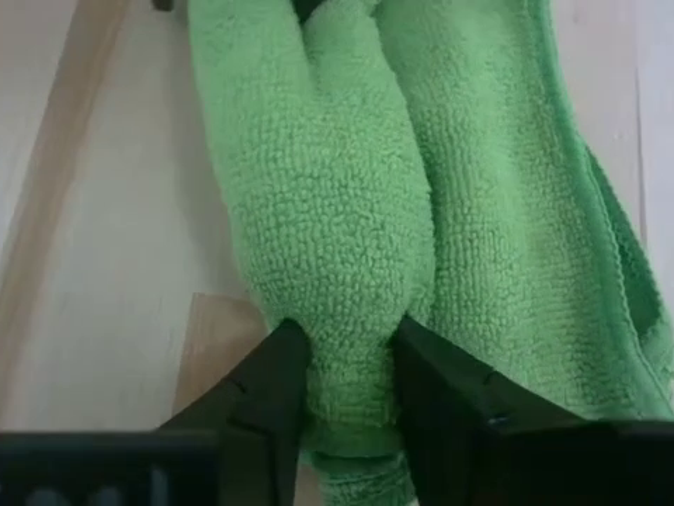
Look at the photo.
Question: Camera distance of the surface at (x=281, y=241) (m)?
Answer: around 0.093 m

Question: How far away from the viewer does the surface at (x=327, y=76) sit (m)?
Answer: around 0.108 m

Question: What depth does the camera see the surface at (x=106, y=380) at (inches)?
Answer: around 3.3 in

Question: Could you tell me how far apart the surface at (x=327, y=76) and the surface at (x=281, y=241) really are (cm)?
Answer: around 4.3 cm

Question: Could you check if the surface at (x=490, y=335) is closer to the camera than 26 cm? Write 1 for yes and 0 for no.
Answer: 1

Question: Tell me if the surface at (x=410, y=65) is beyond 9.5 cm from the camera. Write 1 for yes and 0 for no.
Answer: 1

